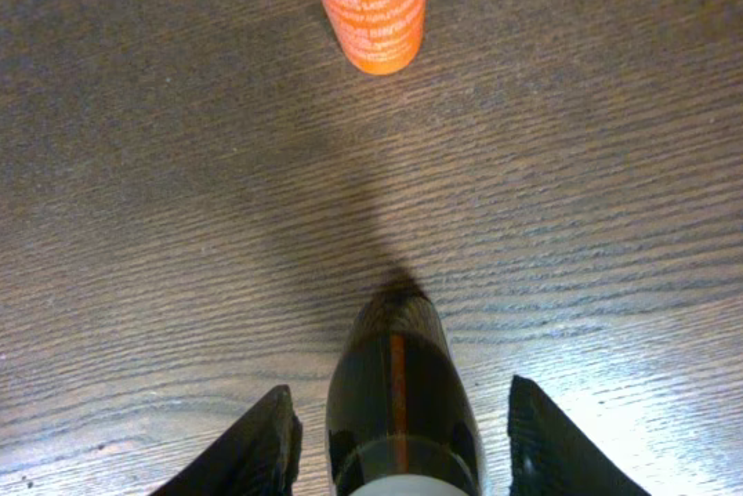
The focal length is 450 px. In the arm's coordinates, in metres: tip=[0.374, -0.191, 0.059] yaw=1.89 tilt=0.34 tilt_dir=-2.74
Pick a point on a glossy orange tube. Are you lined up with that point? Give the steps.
Glossy orange tube: at (376, 24)
Going straight down, the gripper lands at: (381, 410)
Offset right in the image ≈ -0.003 m
Offset up in the image ≈ 0.087 m
Image right, in the arm's axes = (cos(yaw), sin(yaw)) = (cos(1.89), sin(1.89)) = (-0.314, 0.949)
Image up, in the arm's axes = (-sin(yaw), cos(yaw)) = (-0.949, -0.314)
Move = offset right × image right + offset up × image up = -0.003 × (-0.314, 0.949) + 0.087 × (-0.949, -0.314) = (-0.082, -0.030) m
New position = tip + move = (0.374, -0.191) + (-0.082, -0.030) = (0.292, -0.221) m
Distance to move = √((-0.082)² + (-0.030)²) = 0.087 m
Lined up (within 0.02 m)? 0.087 ≥ 0.02, so no
